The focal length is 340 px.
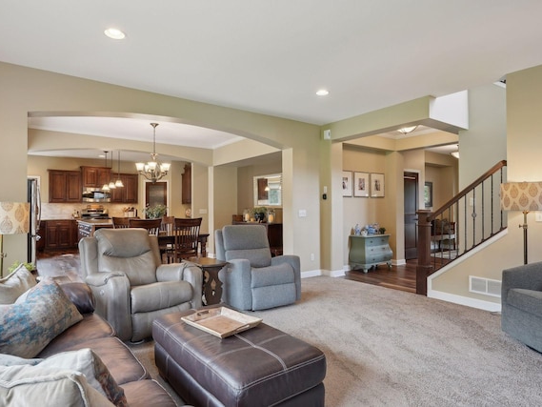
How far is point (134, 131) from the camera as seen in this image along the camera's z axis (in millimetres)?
6449

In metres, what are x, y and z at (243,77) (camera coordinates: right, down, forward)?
(-0.32, -1.45, 3.87)

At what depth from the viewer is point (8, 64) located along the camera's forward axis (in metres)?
3.53

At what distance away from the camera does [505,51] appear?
3.24 meters

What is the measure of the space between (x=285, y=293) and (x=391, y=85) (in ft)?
9.37

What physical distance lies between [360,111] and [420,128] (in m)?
1.89

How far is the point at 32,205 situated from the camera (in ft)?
19.2

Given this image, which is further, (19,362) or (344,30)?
(344,30)

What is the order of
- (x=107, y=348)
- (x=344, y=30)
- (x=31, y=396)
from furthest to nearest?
1. (x=344, y=30)
2. (x=107, y=348)
3. (x=31, y=396)

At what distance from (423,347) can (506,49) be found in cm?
290

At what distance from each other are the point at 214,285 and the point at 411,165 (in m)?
5.74

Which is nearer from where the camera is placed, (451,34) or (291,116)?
(451,34)

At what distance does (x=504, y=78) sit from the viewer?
3.87 meters

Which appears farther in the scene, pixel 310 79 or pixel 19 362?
pixel 310 79

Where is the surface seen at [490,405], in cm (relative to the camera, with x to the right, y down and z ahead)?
(134, 123, 202)

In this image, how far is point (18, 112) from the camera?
3.57 m

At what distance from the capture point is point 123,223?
18.6ft

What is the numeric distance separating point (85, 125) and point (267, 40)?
439 cm

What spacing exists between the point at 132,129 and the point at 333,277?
179 inches

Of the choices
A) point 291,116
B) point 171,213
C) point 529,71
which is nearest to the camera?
point 529,71

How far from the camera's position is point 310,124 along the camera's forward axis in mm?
5990

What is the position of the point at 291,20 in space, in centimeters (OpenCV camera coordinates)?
(16, -147, 269)

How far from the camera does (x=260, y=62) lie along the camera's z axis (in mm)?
3472
